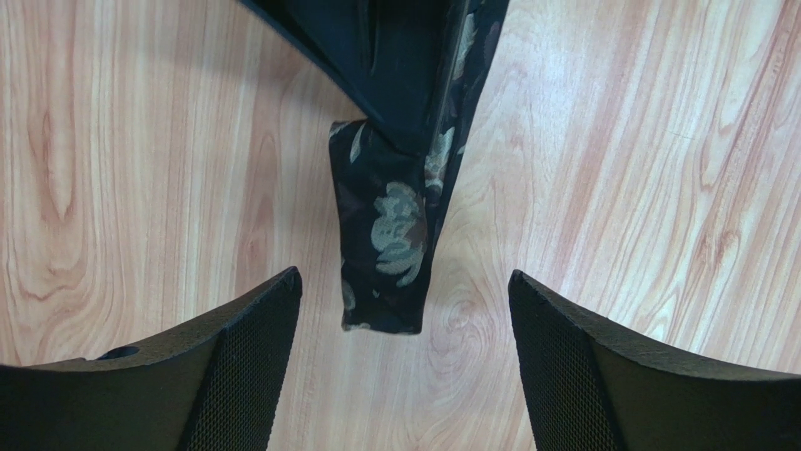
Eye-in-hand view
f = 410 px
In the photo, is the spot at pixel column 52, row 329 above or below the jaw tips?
below
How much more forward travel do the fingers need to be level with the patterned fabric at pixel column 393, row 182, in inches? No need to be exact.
1
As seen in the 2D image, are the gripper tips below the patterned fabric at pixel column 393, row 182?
yes
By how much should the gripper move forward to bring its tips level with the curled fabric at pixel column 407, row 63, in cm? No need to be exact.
3
